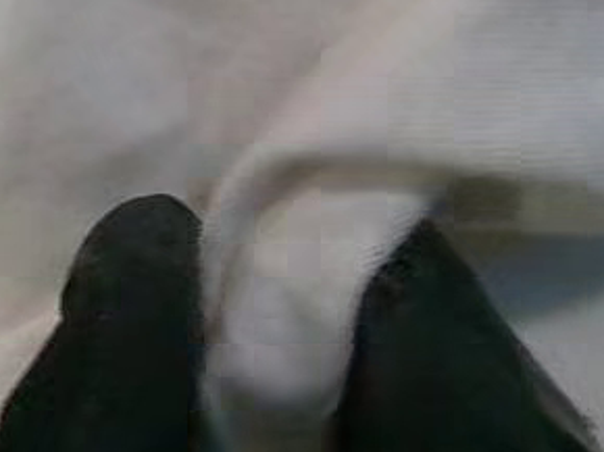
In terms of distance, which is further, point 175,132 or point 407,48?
point 175,132

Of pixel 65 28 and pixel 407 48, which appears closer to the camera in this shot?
pixel 407 48

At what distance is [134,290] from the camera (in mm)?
70

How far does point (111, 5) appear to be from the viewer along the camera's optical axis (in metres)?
0.093

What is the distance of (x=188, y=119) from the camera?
0.299ft

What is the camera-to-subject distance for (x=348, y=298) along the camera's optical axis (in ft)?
0.233

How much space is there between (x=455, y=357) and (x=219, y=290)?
0.022m

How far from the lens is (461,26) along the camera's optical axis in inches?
2.74

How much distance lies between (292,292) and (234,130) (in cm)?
2.3

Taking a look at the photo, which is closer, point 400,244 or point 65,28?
point 400,244

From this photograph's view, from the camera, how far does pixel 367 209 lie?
0.239 feet

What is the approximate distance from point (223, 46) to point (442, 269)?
35mm

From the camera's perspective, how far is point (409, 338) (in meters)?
0.067

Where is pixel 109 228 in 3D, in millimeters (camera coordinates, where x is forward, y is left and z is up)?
(79, 18, 0)

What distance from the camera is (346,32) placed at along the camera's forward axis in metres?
0.083

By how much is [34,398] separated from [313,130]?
32mm

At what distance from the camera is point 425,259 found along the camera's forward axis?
7.1cm

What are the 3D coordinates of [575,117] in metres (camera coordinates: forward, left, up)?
(0.072, -0.022, 0.009)

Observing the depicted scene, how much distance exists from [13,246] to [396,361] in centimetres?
5.3

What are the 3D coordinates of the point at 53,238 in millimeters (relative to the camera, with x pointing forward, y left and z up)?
(97, 29, -2)
